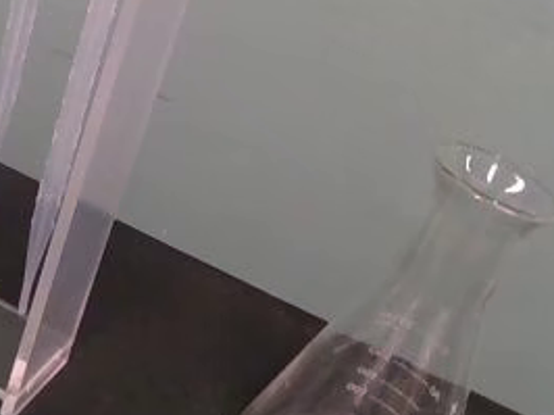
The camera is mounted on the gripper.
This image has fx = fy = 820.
Hey, which is nearer the camera, the spot at pixel [398, 119] or the spot at pixel [269, 363]?
spot at pixel [269, 363]
Not the pixel distance, the real one: how far is the spot at pixel [359, 17] from the spot at pixel [371, 23], in cm?
1.1
If you stretched a string from the spot at pixel [398, 119] straight to the spot at pixel [496, 40], how long would it be, in cm?
9.4
Which of the spot at pixel [228, 263] and the spot at pixel [371, 23] is the camera farther from?
spot at pixel [228, 263]
